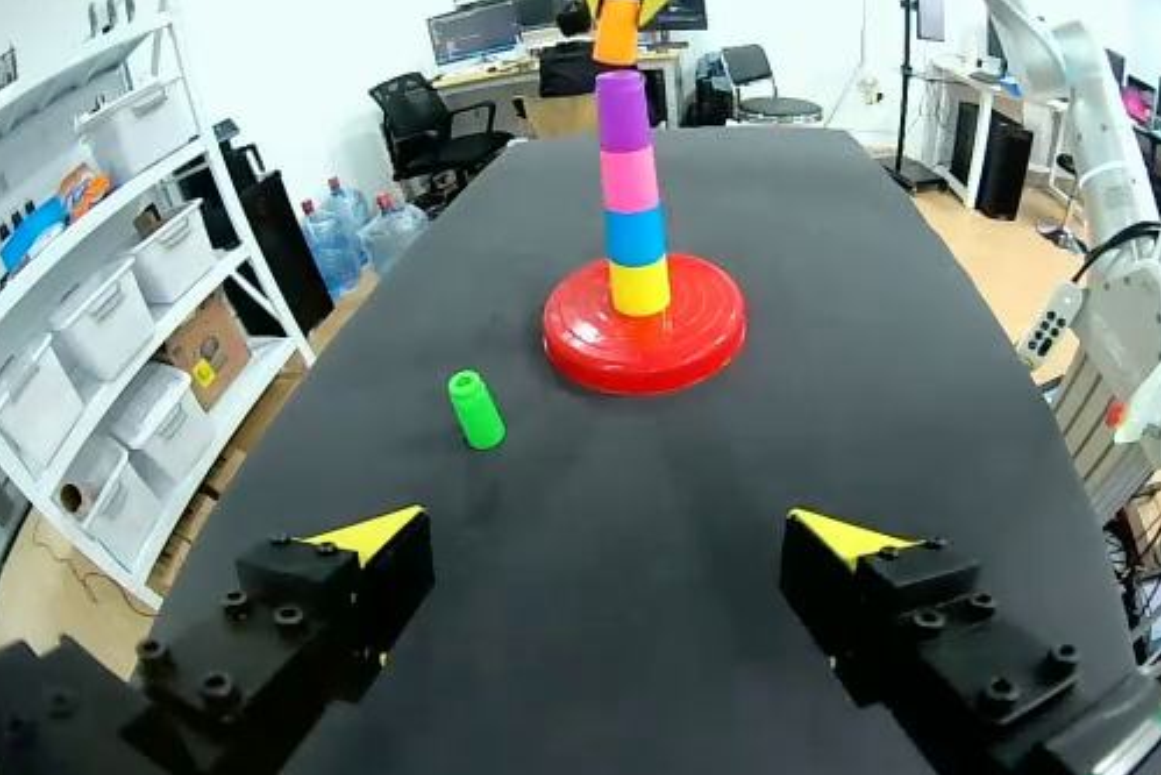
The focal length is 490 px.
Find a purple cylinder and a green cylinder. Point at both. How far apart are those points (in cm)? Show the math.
Purple cylinder: pixel (624, 131), depth: about 31.2 cm
Green cylinder: pixel (475, 408), depth: about 32.1 cm
Gap in the image plane: about 21.3 cm
Depth gap = 32.1 - 31.2 = 0.9 cm
Total distance = sqrt(gap in the image plane^2 + depth gap^2) = sqrt(21.3^2 + 0.9^2) = 21.3 cm
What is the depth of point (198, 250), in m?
1.16
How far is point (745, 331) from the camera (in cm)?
40.3
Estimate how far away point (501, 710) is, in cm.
19.2
